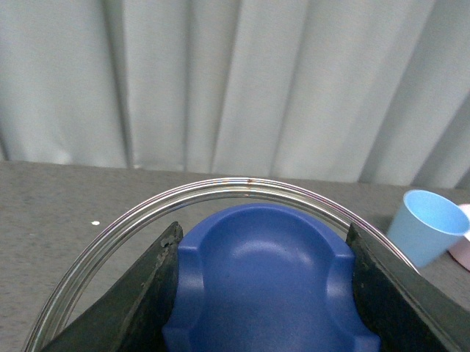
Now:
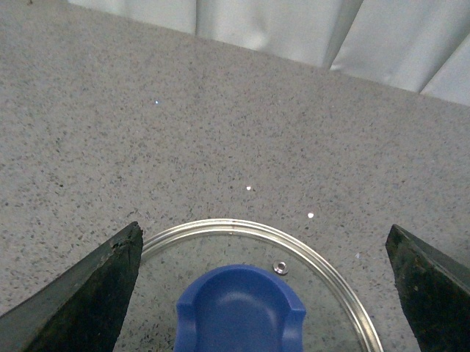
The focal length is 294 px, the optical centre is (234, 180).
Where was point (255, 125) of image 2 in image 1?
[42, 249]
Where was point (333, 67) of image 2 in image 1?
[136, 166]
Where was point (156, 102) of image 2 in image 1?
out of view
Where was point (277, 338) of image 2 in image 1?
moved
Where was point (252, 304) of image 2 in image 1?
moved
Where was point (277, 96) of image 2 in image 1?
[73, 210]
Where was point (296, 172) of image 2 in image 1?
hidden
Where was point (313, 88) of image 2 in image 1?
[111, 193]
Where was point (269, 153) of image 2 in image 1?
[49, 276]
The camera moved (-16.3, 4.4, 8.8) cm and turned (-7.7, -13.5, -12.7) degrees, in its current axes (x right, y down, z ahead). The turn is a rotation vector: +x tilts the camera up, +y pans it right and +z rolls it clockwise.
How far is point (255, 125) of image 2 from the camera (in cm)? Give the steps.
In image 1: (42, 249)
Lens distortion: small
With the camera's turn undone = (42, 249) rotated by (7.7, 13.5, 12.7) degrees = (126, 172)
Disparity in x = 126 - 255 = -129 px
Pixels from centre = 126 - 234 = -108 px
Depth = (focal length * move right - pixels from centre * move ahead) / disparity = (294 * (-16.3) - (-108) * 8.8) / (-129) = (-4792.2 - (-950.4)) / (-129) = -3841.8 / (-129) = 29.8 cm
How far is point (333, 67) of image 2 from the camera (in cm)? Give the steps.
In image 1: (136, 166)
Lens distortion: small
With the camera's turn undone = (136, 166) rotated by (7.7, 13.5, 12.7) degrees = (217, 114)
Disparity in x = 217 - 333 = -116 px
Pixels from centre = 217 - 234 = -17 px
Depth = (focal length * move right - pixels from centre * move ahead) / disparity = (294 * (-16.3) - (-17) * 8.8) / (-116) = (-4792.2 - (-149.6)) / (-116) = -4642.6 / (-116) = 40.0 cm
